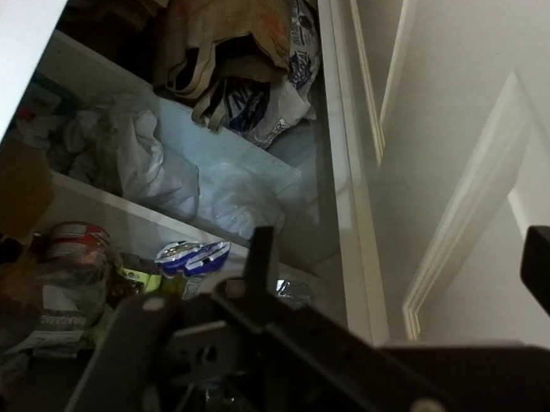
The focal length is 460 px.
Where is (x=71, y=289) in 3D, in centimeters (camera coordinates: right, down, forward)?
(-28.4, 11.8, 67.6)

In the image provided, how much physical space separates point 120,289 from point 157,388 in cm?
72.1

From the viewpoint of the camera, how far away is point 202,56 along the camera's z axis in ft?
2.710

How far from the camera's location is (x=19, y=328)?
2.105 feet

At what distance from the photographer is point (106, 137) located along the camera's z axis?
0.930m

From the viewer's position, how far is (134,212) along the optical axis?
0.724 metres

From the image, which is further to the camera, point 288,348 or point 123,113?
point 123,113

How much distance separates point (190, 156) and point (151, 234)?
344mm

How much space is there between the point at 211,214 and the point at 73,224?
365mm

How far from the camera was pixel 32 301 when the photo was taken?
2.122 ft

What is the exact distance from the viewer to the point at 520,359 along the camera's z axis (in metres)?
0.089

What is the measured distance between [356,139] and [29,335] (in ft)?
1.823

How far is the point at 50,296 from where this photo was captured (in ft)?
2.167

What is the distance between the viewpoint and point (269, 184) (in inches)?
46.04

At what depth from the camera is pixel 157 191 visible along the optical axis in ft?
3.026

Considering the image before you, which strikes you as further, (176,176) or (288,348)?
(176,176)

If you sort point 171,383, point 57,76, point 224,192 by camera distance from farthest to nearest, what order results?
point 224,192, point 57,76, point 171,383

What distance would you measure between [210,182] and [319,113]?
312mm

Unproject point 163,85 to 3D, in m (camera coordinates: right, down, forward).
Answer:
(-0.209, -0.231, 0.893)

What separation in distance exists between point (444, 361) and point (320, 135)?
3.498ft

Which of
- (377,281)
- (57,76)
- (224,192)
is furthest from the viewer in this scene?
(224,192)

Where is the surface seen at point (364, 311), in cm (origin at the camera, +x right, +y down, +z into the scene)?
(11.7, 13.8, 59.3)

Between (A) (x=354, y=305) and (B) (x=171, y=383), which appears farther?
(A) (x=354, y=305)
